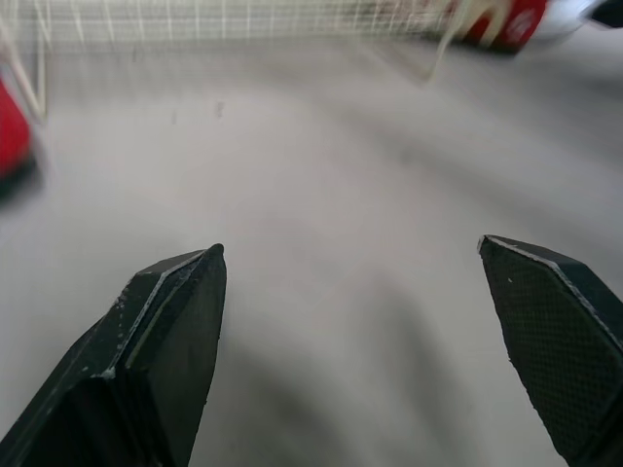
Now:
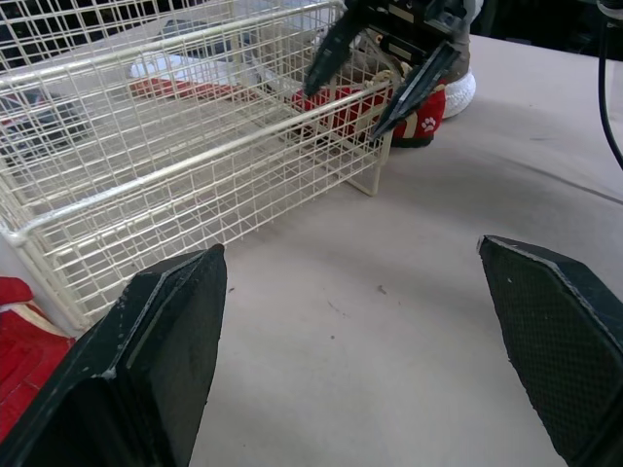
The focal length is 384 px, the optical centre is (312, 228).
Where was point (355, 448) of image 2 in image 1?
[300, 283]
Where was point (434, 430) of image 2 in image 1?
[427, 299]
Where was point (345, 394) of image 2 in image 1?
[310, 224]
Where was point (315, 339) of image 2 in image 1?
[296, 163]
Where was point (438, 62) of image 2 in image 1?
out of view
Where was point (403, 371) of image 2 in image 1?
[404, 226]
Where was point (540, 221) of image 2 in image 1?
out of view
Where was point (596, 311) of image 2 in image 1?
on the gripper
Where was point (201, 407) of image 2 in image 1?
on the gripper
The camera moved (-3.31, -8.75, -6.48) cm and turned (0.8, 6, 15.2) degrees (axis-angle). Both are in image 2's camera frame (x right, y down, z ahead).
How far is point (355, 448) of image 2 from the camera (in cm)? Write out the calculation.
In image 1: (300, 283)
Lens distortion: small
Corrected for the turn = (300, 283) rotated by (-0.8, -6, -15.2) degrees = (276, 295)
Parallax in y = 295 - 448 = -153 px
Pixels from centre = 295 - 228 = 67 px
Depth = (focal length * move down - pixels from centre * move ahead) / parallax = (384 * (-8.75) - 67 * (-6.48)) / (-153) = (-3360 - (-434.16)) / (-153) = -2925.84 / (-153) = 19.1 cm
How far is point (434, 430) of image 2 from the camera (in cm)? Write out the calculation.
In image 1: (427, 299)
Lens distortion: small
Corrected for the turn = (427, 299) rotated by (-0.8, -6, -15.2) degrees = (400, 276)
Parallax in y = 276 - 430 = -154 px
Pixels from centre = 276 - 228 = 48 px
Depth = (focal length * move down - pixels from centre * move ahead) / parallax = (384 * (-8.75) - 48 * (-6.48)) / (-154) = (-3360 - (-311.04)) / (-154) = -3048.96 / (-154) = 19.8 cm
